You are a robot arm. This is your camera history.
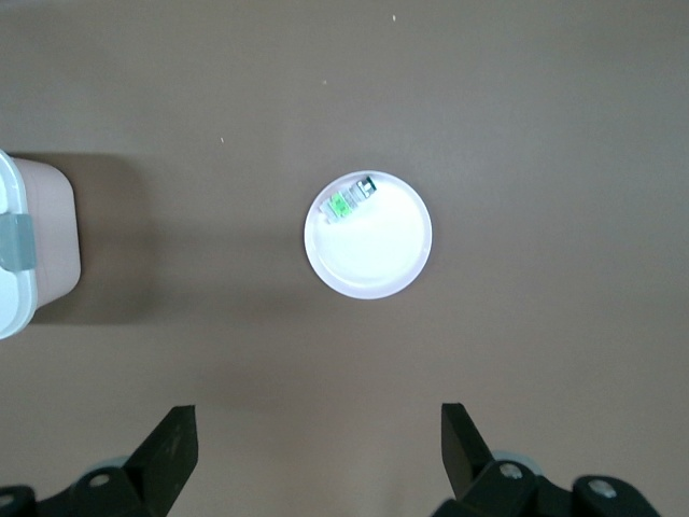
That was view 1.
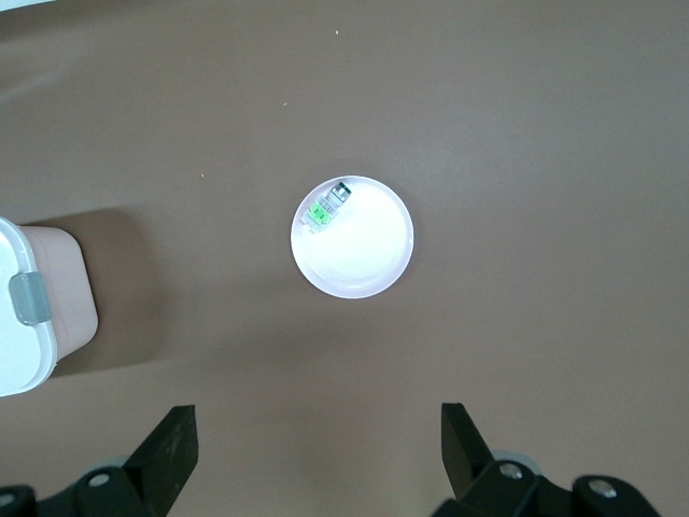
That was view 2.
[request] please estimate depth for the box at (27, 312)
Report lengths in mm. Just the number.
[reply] 519
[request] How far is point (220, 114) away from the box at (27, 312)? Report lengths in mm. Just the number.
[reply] 373
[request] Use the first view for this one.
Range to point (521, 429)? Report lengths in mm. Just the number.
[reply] 670
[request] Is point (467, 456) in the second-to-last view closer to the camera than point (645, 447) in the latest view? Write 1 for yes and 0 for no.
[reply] 1
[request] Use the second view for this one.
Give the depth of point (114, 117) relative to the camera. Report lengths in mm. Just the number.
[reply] 642
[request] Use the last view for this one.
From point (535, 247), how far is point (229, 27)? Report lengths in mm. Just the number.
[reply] 565
